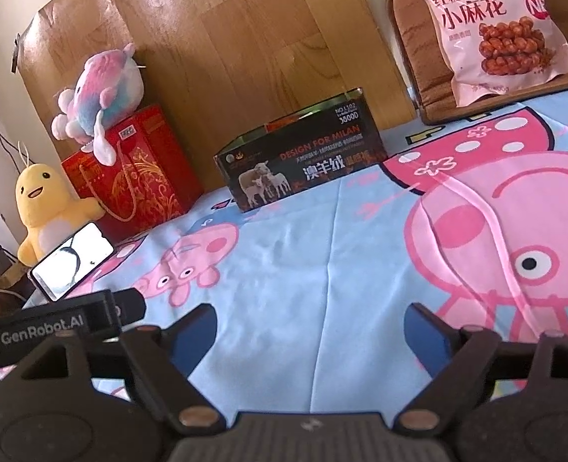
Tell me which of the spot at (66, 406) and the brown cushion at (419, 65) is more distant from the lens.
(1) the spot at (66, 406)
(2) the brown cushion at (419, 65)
2
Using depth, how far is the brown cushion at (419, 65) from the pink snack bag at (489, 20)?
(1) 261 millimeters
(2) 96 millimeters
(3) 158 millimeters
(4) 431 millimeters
3
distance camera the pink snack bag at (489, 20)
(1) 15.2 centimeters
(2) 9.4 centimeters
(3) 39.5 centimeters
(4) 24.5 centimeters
3
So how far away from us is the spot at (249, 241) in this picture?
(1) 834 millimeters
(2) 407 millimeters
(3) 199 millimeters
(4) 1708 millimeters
2
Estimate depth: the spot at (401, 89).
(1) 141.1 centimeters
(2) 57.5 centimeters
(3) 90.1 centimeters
2
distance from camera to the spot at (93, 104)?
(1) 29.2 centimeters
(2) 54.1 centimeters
2
